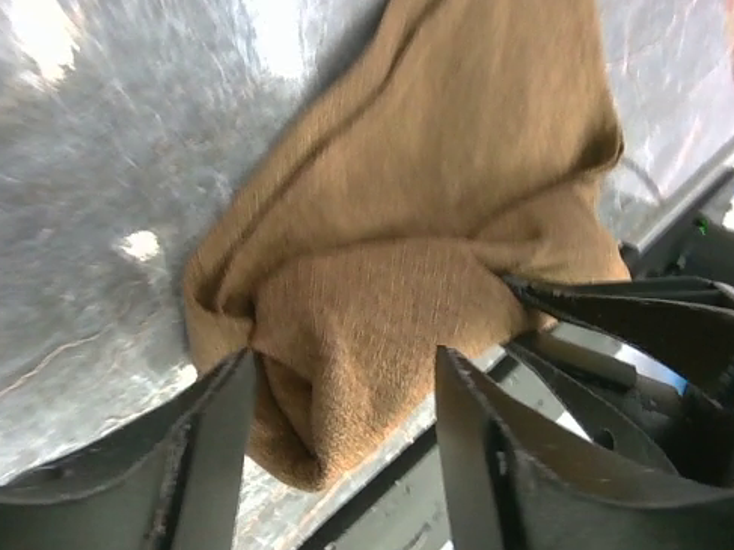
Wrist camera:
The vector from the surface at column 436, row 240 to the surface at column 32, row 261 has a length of 13.2 centimetres.
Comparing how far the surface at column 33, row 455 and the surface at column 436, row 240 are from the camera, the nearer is the surface at column 33, row 455.
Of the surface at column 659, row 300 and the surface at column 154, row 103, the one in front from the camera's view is the surface at column 154, row 103.
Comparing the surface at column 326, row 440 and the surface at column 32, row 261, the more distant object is the surface at column 326, row 440.
